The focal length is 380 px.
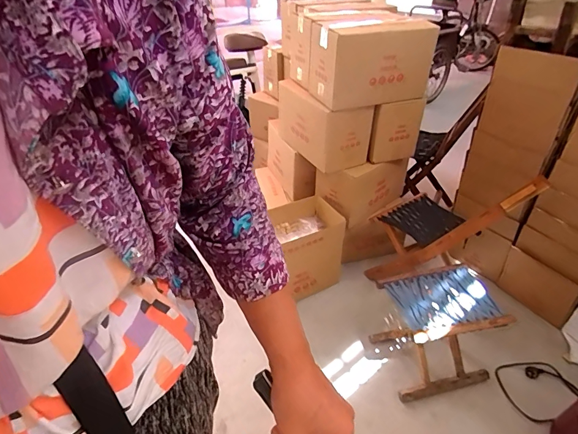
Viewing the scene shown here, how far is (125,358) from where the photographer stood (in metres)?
0.327

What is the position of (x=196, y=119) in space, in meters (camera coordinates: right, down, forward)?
(-0.071, -0.075, 0.291)

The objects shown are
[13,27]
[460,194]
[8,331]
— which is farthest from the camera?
[460,194]

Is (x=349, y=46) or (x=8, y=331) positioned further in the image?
(x=349, y=46)

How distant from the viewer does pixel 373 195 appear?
5.131ft

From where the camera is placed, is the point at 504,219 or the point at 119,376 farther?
the point at 504,219

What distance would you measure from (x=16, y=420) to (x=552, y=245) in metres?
1.556

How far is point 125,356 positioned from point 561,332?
5.209ft

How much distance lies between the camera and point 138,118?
0.742 ft

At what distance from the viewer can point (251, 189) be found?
393mm

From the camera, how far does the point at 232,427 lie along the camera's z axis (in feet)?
3.801

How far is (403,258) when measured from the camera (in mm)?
1455

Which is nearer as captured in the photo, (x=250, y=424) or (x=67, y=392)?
(x=67, y=392)

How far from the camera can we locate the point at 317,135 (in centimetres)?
135.7

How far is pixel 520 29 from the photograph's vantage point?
1.263m

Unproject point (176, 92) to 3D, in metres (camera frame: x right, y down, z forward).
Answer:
(-0.075, -0.083, 0.253)

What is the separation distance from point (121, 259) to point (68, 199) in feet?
0.207

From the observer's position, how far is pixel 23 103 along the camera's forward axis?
0.530ft

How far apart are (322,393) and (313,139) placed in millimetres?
1118

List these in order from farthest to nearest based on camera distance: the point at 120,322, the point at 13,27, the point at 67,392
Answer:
the point at 120,322
the point at 67,392
the point at 13,27

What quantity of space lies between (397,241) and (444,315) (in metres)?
0.415

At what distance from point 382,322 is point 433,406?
1.099ft

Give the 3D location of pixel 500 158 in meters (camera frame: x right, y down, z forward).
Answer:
(0.817, -0.226, 1.461)
